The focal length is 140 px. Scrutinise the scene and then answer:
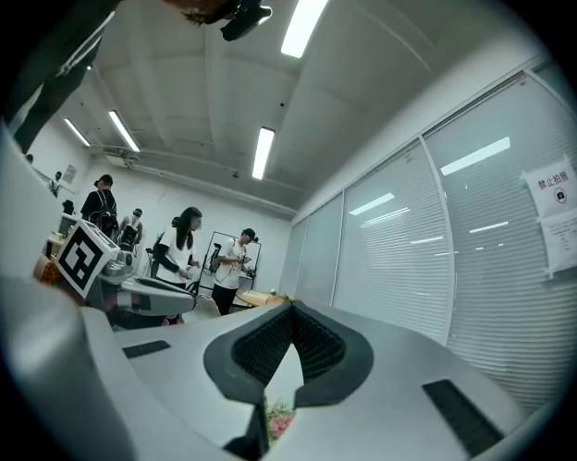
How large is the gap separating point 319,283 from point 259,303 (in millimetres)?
819

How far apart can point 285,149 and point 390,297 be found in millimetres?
3116

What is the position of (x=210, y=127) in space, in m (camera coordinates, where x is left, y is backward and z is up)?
(1.768, -2.497, 2.340)

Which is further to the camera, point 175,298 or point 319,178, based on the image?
point 319,178

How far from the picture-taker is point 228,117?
226.4 cm

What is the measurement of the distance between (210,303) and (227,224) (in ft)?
11.724

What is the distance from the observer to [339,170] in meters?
2.032

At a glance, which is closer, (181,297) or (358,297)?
(181,297)

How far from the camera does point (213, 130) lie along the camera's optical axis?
248.3cm

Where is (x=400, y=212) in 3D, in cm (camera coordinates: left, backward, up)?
(-88.1, -91.2, 14.1)

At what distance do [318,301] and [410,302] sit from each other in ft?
3.724

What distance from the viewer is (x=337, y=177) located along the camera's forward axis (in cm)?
202.7

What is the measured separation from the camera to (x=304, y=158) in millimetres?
2923

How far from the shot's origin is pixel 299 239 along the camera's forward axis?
9.766 feet

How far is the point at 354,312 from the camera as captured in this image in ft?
3.455

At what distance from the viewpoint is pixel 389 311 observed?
2.488ft

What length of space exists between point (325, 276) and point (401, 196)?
120.8cm

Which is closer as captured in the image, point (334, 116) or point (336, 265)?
point (336, 265)

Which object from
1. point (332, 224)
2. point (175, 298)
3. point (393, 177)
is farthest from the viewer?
point (332, 224)

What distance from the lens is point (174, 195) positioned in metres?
3.190

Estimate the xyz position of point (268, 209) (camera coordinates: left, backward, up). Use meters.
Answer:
(0.557, -3.854, 0.596)

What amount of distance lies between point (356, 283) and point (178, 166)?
4961 mm

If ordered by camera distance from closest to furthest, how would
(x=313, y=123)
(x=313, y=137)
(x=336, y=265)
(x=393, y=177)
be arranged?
(x=393, y=177) < (x=336, y=265) < (x=313, y=123) < (x=313, y=137)
